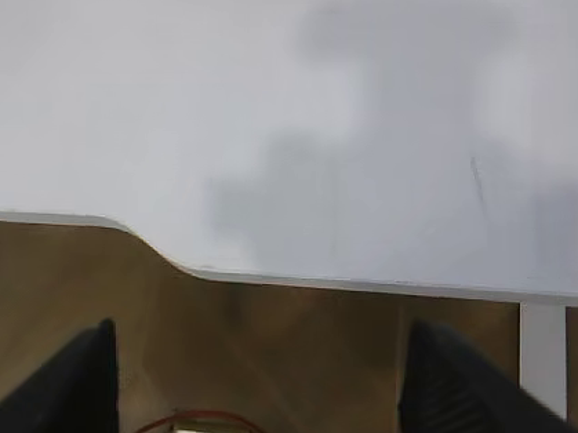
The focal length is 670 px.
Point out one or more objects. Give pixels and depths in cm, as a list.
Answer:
- brown floor (289,326): 114.1 cm

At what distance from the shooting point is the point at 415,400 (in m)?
0.114

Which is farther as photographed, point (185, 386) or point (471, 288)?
point (185, 386)

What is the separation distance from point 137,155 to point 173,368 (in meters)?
0.853

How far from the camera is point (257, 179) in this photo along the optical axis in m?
0.337

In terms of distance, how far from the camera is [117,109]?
0.366m

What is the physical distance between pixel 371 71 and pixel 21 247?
1126 mm

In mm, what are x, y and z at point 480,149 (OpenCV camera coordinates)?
(90, -31, 322)

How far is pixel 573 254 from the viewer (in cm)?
29.8

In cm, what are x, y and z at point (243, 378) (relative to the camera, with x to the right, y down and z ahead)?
(-7.6, 26.9, 111.7)

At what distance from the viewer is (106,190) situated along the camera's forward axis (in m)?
0.349

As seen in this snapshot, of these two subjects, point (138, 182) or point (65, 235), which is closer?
point (138, 182)

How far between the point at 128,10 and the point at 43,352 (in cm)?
97.0

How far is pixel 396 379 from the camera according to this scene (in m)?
1.075

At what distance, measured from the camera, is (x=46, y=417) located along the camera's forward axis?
0.085m

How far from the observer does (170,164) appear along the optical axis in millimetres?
348

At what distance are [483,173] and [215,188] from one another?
12.8cm

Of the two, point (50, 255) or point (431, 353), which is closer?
point (431, 353)
